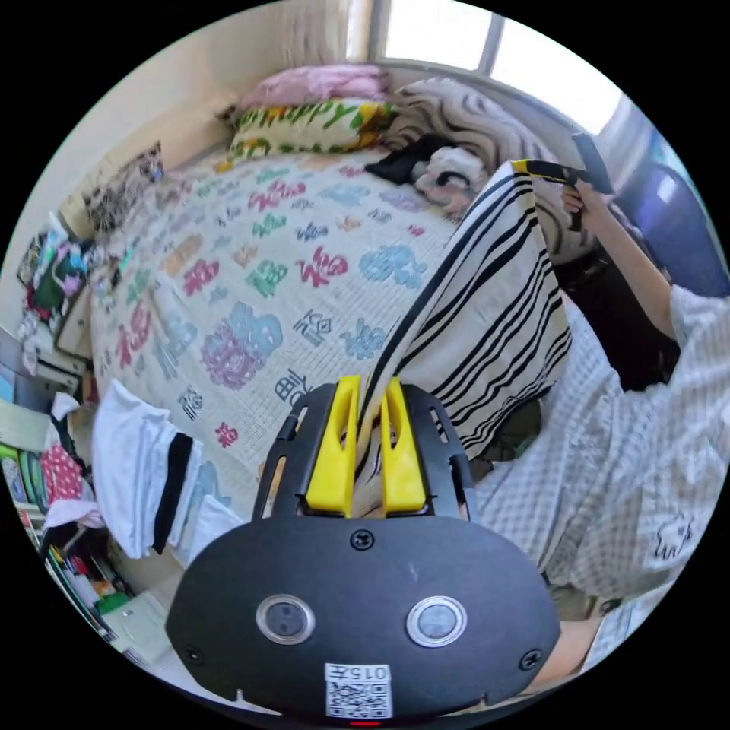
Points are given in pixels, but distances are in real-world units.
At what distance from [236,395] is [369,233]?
1.428 feet

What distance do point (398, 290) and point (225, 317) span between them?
0.347 metres

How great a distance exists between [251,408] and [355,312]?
24.7cm

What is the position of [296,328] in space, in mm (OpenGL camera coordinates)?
(-128, 78, -363)

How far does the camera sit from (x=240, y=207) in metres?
0.457

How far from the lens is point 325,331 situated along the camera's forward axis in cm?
36.2

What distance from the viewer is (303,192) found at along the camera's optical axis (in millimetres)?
474

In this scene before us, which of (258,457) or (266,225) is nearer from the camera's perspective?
(258,457)

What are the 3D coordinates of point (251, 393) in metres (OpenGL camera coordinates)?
(-0.199, -0.037, -0.332)

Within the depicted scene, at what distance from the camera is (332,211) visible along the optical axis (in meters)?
0.448

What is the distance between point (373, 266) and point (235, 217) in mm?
461

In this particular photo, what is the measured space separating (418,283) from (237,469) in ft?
1.574

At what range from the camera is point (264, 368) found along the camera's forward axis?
34.3cm

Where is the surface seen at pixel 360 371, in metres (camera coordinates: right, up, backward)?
(-0.013, 0.001, -0.348)

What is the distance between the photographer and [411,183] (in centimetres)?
51.1

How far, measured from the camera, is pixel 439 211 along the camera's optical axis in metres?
0.484

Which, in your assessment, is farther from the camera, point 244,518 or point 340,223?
point 340,223

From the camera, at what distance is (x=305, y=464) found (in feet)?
0.231

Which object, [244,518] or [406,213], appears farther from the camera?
[406,213]

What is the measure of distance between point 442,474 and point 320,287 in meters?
0.391

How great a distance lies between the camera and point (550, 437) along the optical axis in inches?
10.59
